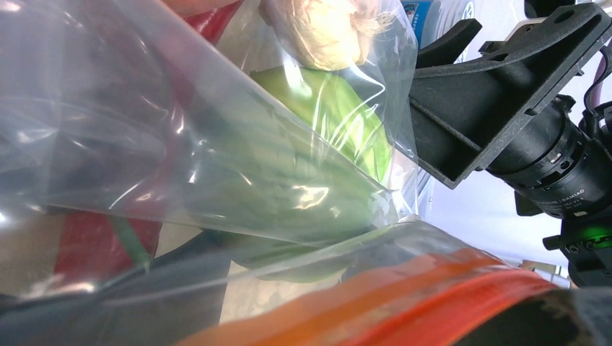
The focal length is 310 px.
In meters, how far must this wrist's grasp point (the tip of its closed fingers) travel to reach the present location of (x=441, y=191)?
0.573

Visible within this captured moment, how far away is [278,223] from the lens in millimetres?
120

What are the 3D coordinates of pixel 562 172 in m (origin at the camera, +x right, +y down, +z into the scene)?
(0.162, -0.002, 0.197)

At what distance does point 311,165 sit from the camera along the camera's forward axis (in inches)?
4.74

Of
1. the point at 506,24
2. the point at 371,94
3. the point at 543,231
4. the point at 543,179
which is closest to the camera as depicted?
the point at 371,94

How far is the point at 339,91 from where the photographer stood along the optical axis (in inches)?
5.13

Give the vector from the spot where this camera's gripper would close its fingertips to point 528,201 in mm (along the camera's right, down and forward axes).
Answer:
(174, -5, 86)

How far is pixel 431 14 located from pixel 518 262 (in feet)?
1.907

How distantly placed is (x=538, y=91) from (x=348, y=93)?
0.092m

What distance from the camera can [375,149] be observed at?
14.7 centimetres

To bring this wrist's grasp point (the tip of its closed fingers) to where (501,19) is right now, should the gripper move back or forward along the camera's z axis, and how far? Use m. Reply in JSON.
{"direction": "forward", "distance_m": 0.269}

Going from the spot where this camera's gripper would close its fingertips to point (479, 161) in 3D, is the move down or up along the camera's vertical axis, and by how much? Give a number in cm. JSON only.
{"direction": "up", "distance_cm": 3.1}

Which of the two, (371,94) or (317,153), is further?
(371,94)

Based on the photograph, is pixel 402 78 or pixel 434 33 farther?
pixel 434 33

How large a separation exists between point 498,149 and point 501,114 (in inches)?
0.71

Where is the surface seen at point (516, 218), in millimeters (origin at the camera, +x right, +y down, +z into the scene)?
(388, 79, 579)

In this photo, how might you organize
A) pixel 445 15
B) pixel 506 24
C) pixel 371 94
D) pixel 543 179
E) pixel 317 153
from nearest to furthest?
pixel 317 153 → pixel 371 94 → pixel 543 179 → pixel 445 15 → pixel 506 24

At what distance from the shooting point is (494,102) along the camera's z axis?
156 mm

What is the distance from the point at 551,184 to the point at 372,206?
140 mm

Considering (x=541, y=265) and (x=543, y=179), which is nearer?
(x=543, y=179)

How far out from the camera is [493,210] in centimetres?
60.0

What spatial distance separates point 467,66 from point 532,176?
99 millimetres

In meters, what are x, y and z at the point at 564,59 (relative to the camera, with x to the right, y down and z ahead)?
(0.117, -0.054, 0.141)

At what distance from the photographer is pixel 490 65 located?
14.5 centimetres

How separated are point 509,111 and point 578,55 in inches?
1.37

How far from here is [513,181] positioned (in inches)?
8.34

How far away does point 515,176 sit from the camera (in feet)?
0.672
